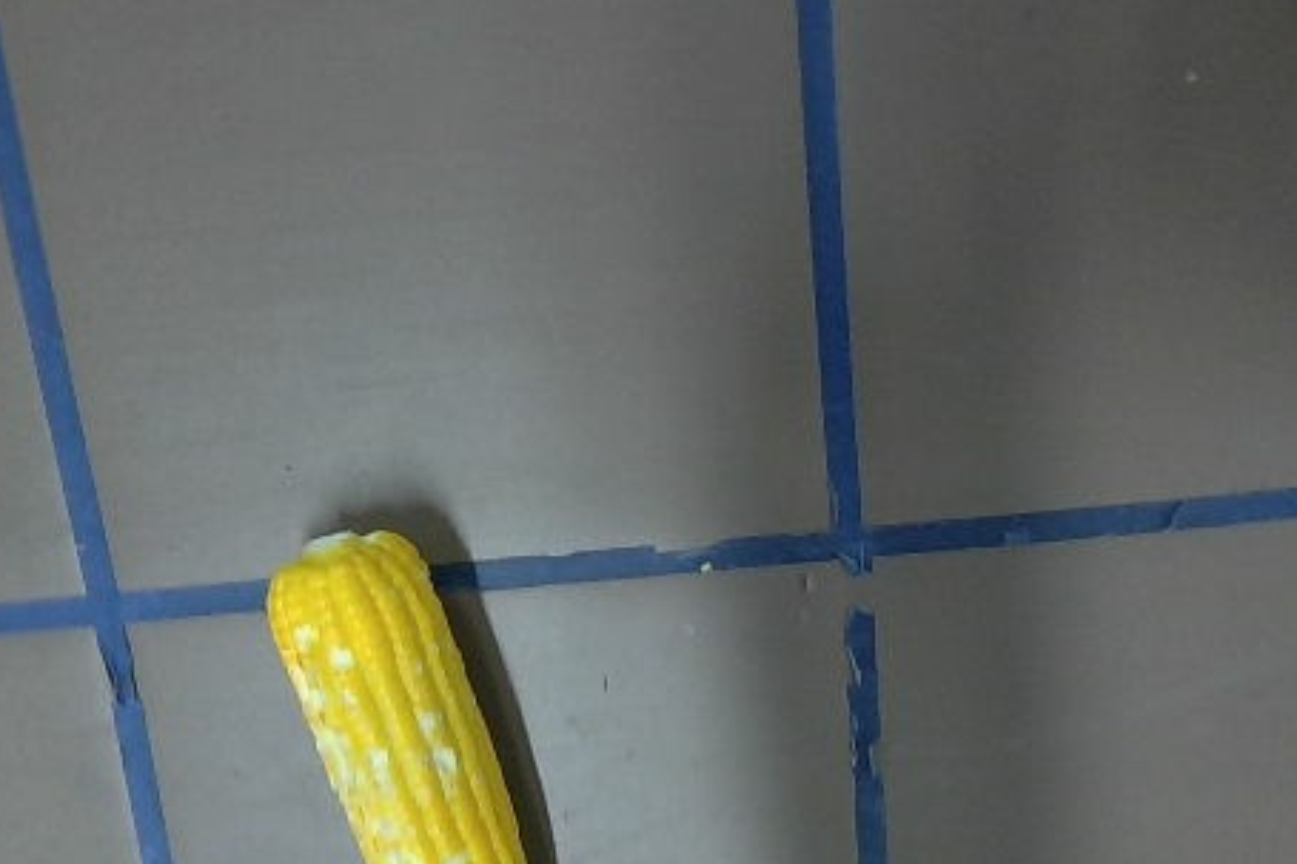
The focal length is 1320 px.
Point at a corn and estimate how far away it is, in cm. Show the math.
Location: (363, 637)
Opposite edges: (355, 830), (501, 775)
Span in pixels = sqrt((501 - 355)**2 + (830 - 775)**2) = 156 px
Real span ~ 4.3 cm
Depth = focal length * real span / span in pixels = 1320 * 4.3 / 156 = 36.4 cm
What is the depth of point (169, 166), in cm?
35.2
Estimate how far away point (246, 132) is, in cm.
35.1
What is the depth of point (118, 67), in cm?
34.6
